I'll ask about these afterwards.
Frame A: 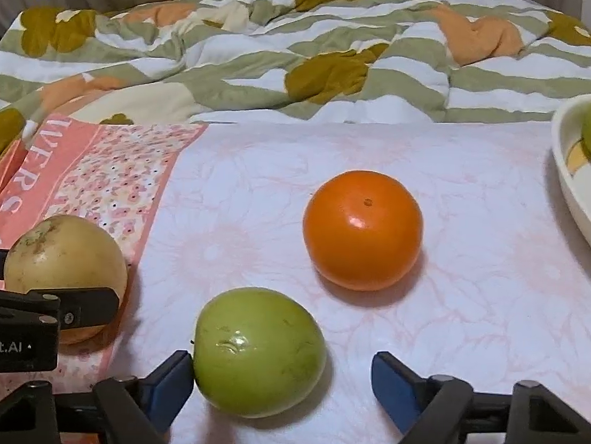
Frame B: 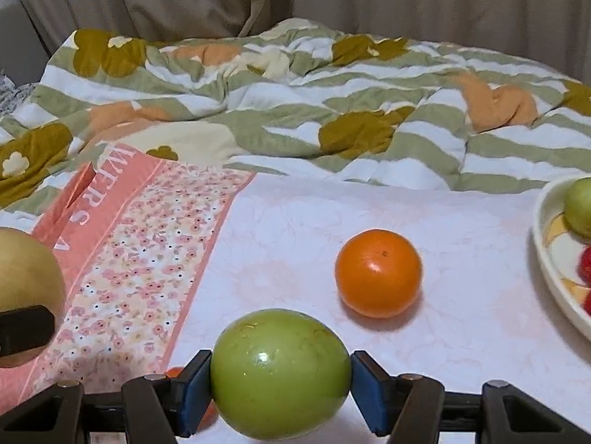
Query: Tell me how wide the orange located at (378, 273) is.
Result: Approx. 57 mm
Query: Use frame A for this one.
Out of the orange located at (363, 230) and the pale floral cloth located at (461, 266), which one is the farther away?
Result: The pale floral cloth
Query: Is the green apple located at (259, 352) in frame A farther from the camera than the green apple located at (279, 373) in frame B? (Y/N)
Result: Y
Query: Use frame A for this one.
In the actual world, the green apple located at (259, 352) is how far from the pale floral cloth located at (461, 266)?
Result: Approx. 122 mm
